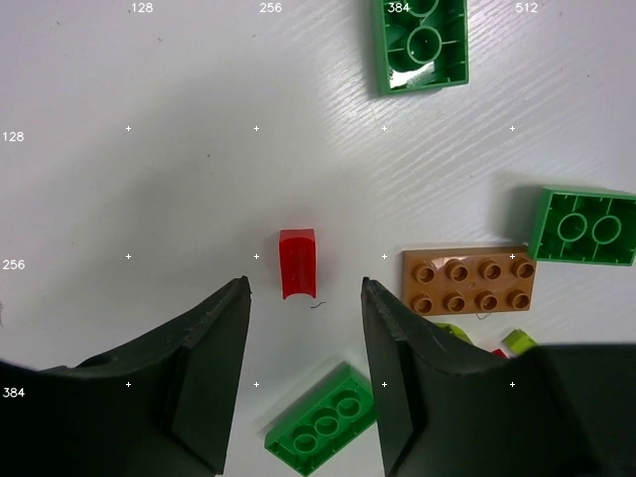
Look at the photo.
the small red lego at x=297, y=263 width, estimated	16 mm
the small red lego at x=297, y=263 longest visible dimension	30 mm
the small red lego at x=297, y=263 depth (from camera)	178 mm
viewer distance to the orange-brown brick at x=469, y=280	186 mm
